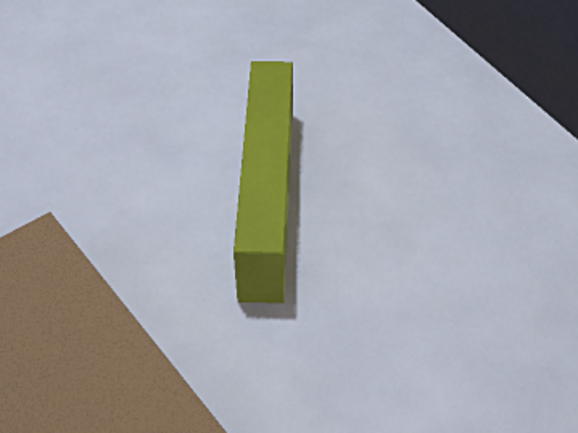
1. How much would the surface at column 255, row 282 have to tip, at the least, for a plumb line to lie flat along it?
0°
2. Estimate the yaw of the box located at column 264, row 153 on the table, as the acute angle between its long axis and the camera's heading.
2°
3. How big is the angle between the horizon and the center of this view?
49°
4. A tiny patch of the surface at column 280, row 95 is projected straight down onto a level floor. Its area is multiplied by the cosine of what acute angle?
1°
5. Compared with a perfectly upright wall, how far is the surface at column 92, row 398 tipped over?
90°
